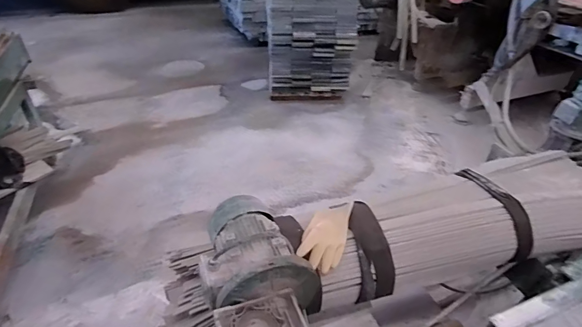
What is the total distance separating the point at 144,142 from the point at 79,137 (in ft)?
1.240

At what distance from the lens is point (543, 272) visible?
1016mm

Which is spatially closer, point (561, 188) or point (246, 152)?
point (561, 188)

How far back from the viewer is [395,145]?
253.8cm

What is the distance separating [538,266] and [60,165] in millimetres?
2317

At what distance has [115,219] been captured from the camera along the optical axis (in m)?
1.846

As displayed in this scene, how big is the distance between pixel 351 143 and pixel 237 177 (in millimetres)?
786

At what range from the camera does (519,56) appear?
7.812ft

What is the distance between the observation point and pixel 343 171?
89.58 inches

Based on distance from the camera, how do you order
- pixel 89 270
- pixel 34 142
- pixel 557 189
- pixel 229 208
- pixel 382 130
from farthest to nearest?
1. pixel 382 130
2. pixel 34 142
3. pixel 89 270
4. pixel 557 189
5. pixel 229 208

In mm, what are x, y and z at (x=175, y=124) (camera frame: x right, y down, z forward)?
(-857, -291, 2748)

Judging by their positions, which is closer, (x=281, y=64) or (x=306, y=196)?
(x=306, y=196)

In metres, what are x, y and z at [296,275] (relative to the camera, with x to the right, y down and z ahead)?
(0.011, 0.206, 0.681)

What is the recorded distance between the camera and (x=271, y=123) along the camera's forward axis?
9.139ft

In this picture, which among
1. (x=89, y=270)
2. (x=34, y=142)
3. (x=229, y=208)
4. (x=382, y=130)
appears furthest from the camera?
(x=382, y=130)

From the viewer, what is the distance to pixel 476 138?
262.4 centimetres

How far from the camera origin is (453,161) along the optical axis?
7.972 ft

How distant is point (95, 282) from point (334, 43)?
2.115m

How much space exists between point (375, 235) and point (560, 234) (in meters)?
0.488

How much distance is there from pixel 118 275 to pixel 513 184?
5.203ft

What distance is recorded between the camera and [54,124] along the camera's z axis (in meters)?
2.340

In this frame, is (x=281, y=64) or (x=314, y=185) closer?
(x=314, y=185)

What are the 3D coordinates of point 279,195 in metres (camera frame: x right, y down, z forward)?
(-0.068, 0.188, 2.148)
